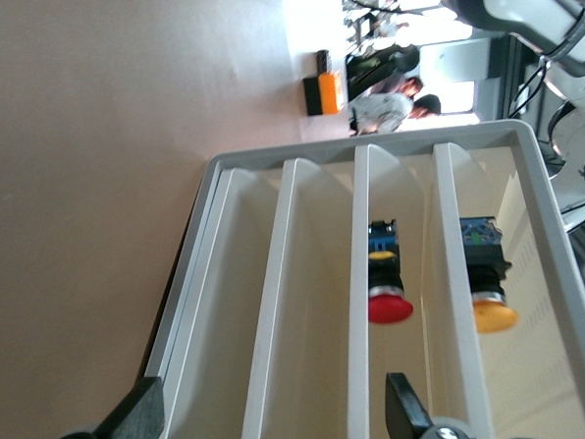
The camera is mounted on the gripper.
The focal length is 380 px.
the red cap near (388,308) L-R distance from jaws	Right by 7.1 centimetres.
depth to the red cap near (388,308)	26.3 centimetres.
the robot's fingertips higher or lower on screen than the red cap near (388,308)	Lower.
